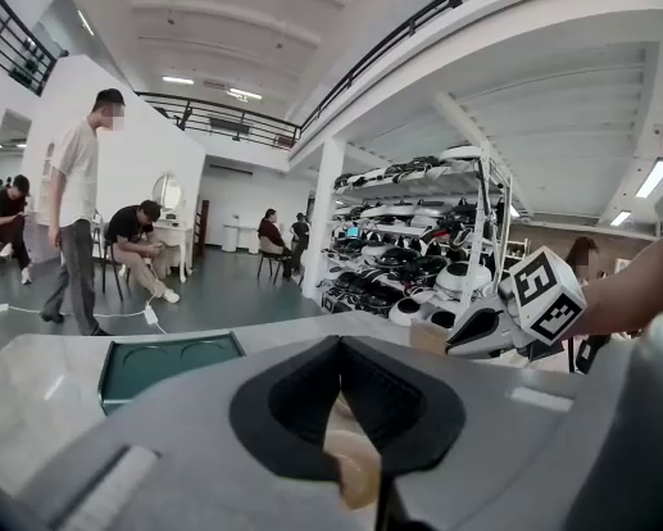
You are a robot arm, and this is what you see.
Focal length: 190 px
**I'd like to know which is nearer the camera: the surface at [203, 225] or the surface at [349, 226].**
the surface at [349, 226]

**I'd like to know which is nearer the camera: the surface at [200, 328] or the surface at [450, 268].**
the surface at [450, 268]

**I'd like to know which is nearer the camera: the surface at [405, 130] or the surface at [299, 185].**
the surface at [405, 130]

